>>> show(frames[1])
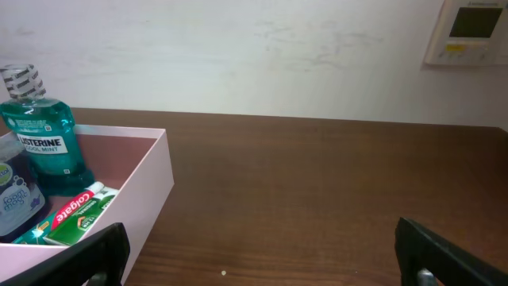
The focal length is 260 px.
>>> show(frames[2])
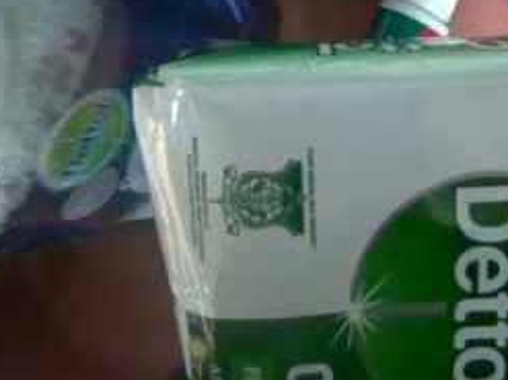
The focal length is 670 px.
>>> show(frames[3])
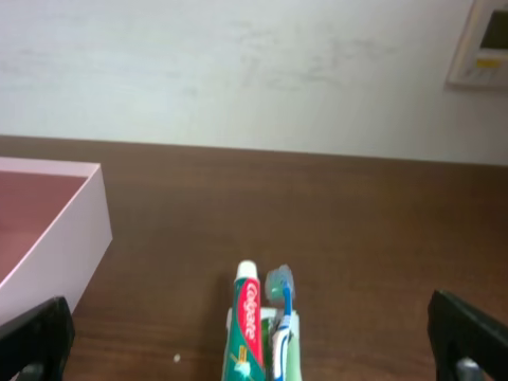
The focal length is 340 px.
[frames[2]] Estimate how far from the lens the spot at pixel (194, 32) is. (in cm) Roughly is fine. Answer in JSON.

{"answer_cm": 16}

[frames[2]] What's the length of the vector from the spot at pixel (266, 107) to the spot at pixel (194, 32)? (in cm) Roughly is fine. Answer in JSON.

{"answer_cm": 10}

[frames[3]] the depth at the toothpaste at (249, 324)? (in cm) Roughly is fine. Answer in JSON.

{"answer_cm": 24}

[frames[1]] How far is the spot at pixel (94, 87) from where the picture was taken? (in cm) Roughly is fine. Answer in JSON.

{"answer_cm": 62}

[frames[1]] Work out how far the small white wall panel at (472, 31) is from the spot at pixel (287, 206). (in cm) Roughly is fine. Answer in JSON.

{"answer_cm": 50}

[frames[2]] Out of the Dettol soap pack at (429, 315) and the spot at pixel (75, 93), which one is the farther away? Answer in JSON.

{"answer": "spot at pixel (75, 93)"}

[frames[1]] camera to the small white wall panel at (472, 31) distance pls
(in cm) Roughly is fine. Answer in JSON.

{"answer_cm": 49}

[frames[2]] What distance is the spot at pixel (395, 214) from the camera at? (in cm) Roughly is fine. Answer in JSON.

{"answer_cm": 7}

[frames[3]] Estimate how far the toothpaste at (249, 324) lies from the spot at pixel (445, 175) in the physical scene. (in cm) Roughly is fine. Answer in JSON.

{"answer_cm": 50}

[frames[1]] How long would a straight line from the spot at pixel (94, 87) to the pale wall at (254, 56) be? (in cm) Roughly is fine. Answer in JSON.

{"answer_cm": 40}

